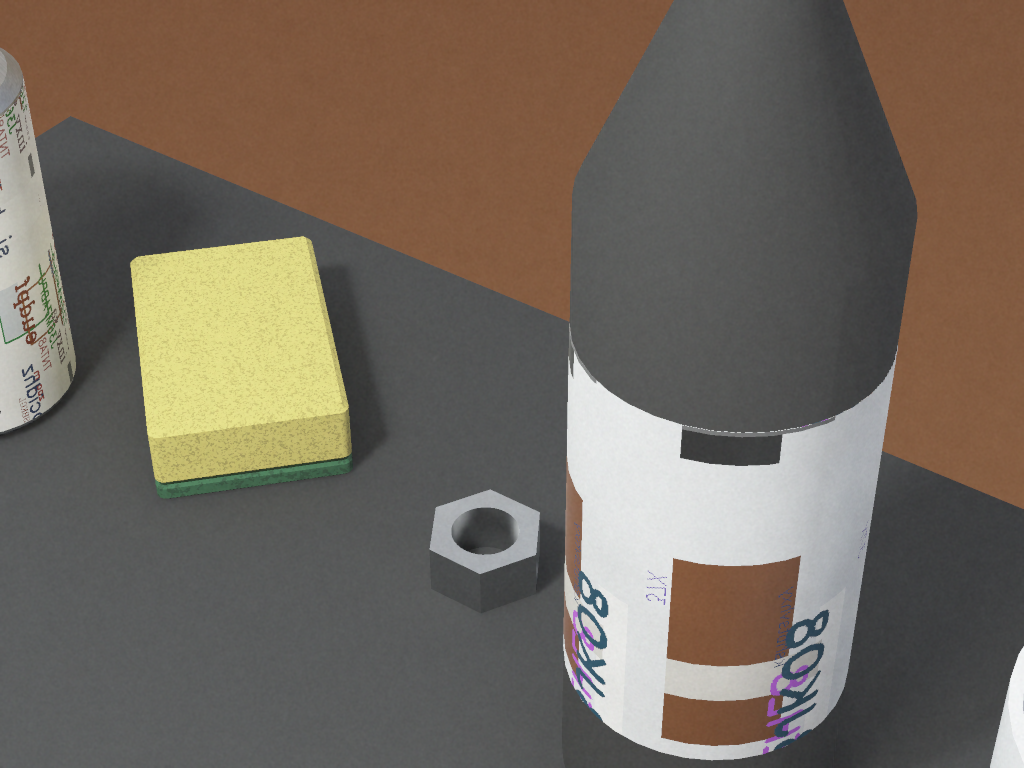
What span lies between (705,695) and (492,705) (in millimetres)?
99

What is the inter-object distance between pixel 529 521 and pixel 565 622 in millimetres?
87

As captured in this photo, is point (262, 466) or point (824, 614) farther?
point (262, 466)

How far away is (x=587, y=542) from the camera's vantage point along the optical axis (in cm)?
48.0

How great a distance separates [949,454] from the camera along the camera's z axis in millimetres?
1956

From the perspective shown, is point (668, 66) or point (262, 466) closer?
point (668, 66)

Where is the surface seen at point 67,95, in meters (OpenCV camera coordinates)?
(-0.558, -0.362, 2.483)

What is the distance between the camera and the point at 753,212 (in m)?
0.403

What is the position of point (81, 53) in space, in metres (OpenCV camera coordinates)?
(-0.558, -0.429, 2.563)

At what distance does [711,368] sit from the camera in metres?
0.421

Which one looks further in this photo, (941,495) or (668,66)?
(941,495)

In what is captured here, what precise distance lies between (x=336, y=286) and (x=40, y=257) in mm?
125

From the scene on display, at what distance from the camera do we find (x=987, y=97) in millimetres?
2471

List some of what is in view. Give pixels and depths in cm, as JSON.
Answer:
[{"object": "sponge", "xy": [239, 368], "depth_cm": 64.1}]

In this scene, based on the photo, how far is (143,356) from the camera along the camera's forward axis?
647 mm

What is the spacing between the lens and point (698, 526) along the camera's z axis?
1.478ft

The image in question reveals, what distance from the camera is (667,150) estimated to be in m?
0.407

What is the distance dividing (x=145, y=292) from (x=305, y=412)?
0.086m
